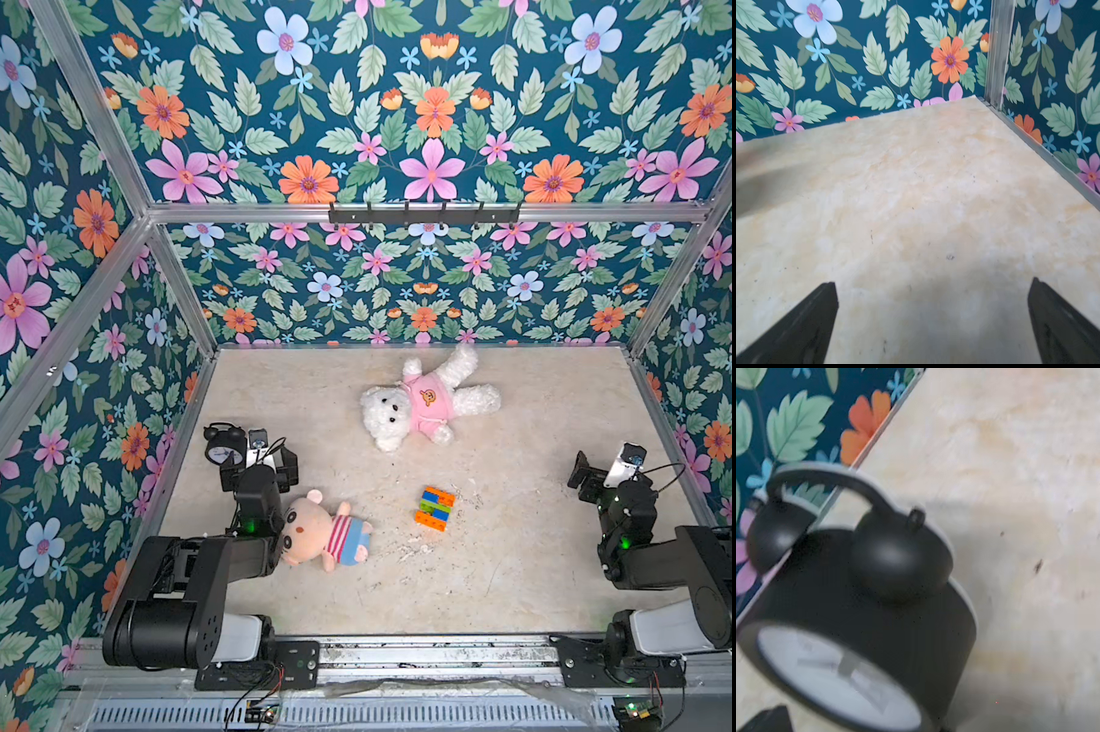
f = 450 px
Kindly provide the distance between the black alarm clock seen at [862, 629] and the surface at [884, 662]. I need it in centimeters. 1.3
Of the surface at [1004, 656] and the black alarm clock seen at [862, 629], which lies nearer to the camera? black alarm clock seen at [862, 629]
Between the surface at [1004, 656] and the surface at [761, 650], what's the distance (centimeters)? 10.7
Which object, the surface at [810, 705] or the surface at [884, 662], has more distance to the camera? surface at [810, 705]
